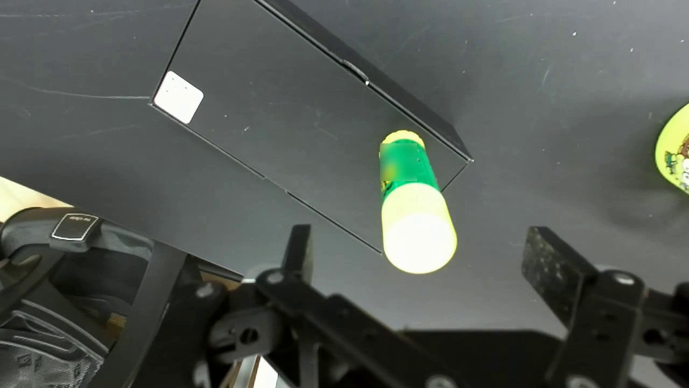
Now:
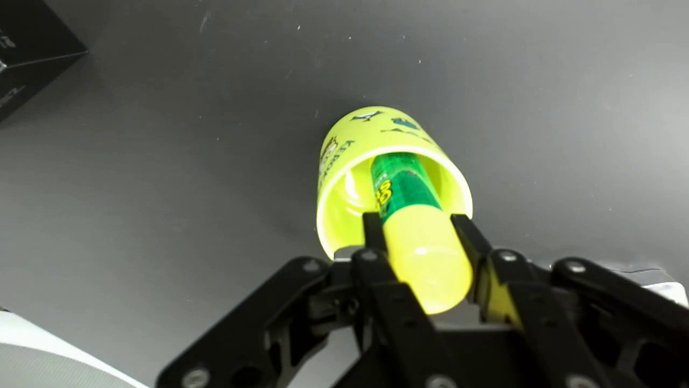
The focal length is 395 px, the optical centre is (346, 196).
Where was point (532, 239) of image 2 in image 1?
out of view
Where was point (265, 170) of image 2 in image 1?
[601, 177]
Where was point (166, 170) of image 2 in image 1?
[513, 201]
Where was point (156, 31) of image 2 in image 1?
[506, 96]
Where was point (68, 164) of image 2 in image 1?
hidden
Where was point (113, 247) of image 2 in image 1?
[470, 272]
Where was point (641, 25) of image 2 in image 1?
out of view
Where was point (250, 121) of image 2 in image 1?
[587, 141]
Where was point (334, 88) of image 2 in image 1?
[667, 89]
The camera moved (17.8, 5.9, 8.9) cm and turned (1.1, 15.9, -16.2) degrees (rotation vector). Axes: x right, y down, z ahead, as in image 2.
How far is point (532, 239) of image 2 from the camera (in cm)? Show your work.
In image 1: out of view, so can't triangulate
Estimated depth ≈ 34.6 cm
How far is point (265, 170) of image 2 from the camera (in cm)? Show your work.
In image 1: (601, 177)
Lens distortion: small
Corrected for the turn = (601, 177) rotated by (-1.1, -15.9, 16.2) degrees = (463, 235)
Parallax in x = 463 − 265 = 198 px
Pixels from centre = 463 − 346 = 117 px
Depth = (focal length × move right − pixels from centre × move ahead) ÷ parallax = (395 × 17.8 − 117 × 8.9) ÷ 198 = (7031 − 1041.3) ÷ 198 = 5989.7 ÷ 198 = 30.3 cm
